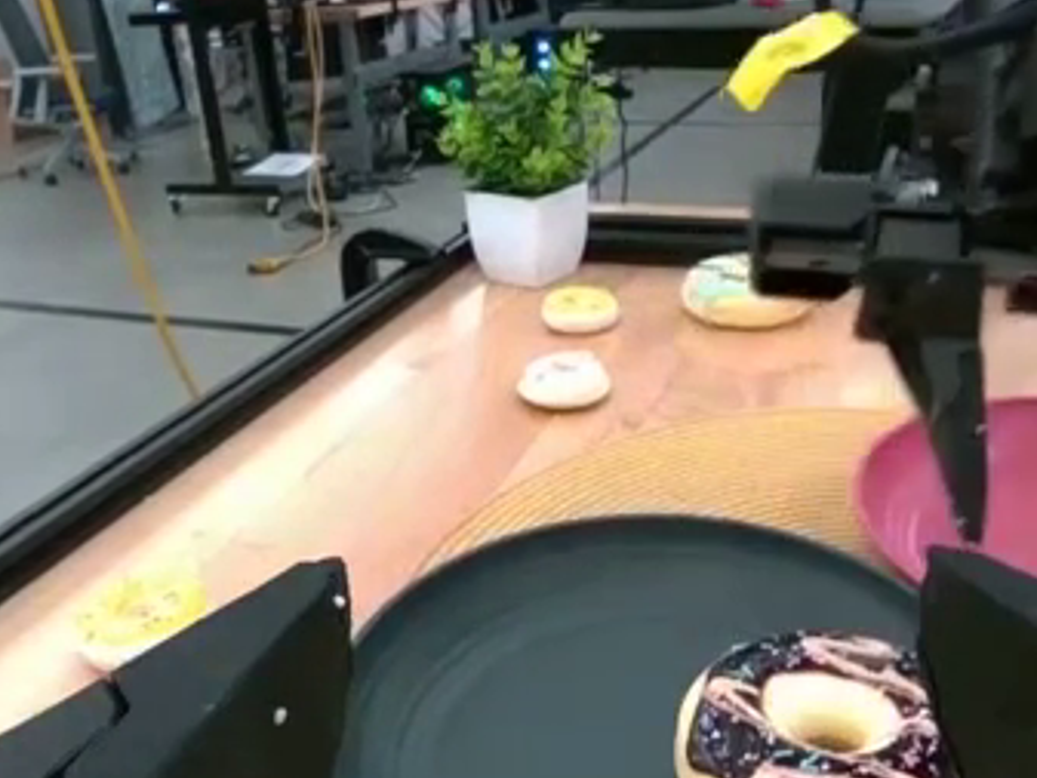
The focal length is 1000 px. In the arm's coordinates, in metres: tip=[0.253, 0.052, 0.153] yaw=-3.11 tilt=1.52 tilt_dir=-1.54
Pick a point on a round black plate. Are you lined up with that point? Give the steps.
Round black plate: at (527, 733)
Spot straight below the gripper: below the image
Gap right in the image ≈ -0.018 m
Gap up in the image ≈ 0.148 m
Image right, in the arm's axes = (cos(yaw), sin(yaw)) = (cos(-3.11), sin(-3.11)) = (-1.000, -0.032)
Image up, in the arm's axes = (-sin(yaw), cos(yaw)) = (0.032, -1.000)
Move = gap right × image right + gap up × image up = -0.018 × (-1.000, -0.032) + 0.148 × (0.032, -1.000) = (0.023, -0.147) m
Target = tip + move = (0.253, 0.052) + (0.023, -0.147) = (0.276, -0.095) m
Distance to move = √(0.023² + (-0.147)²) = 0.149 m
Lined up (within 0.02 m)? 0.149 ≥ 0.02, so no
